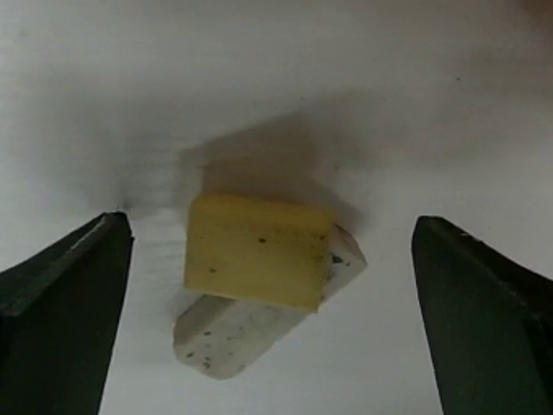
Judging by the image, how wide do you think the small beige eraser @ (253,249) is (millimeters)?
32
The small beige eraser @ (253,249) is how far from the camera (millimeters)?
144
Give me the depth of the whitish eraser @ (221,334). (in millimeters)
166
